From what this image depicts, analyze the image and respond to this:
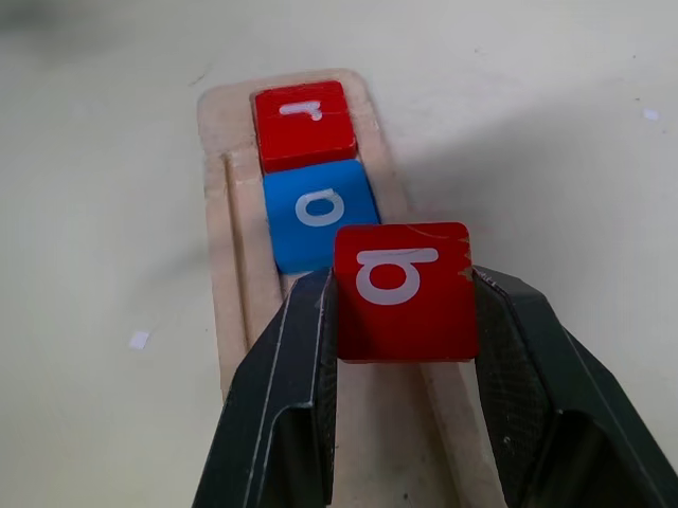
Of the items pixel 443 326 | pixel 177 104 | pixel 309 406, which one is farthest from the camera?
pixel 177 104

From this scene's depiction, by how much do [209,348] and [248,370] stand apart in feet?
0.172

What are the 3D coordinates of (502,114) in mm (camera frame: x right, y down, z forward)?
(62, -51, 153)

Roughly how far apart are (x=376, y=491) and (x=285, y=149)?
10.2 cm

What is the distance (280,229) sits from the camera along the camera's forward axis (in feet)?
0.412

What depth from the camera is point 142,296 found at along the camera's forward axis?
0.398 ft

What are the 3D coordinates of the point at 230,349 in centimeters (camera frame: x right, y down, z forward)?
(-2.8, 2.6, 11.3)

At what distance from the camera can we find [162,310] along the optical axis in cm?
11.9

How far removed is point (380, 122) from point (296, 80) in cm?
3.7

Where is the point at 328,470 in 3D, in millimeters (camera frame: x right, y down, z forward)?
(-1, 38, 72)

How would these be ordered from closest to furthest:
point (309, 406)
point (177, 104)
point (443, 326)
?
point (309, 406)
point (443, 326)
point (177, 104)

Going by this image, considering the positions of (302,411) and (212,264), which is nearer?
(302,411)

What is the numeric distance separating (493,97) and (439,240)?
3.28 inches

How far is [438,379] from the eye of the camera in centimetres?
10.6

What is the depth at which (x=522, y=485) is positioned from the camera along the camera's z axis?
0.066 metres

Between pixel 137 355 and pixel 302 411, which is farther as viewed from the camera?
pixel 137 355

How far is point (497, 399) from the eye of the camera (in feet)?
0.262

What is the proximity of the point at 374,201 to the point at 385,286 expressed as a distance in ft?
0.131

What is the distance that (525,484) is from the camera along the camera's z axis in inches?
2.60

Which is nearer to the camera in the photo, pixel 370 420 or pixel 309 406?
pixel 309 406

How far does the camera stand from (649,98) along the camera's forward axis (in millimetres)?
156

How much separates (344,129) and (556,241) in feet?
0.251

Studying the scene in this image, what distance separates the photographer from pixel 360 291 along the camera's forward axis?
10.0 cm
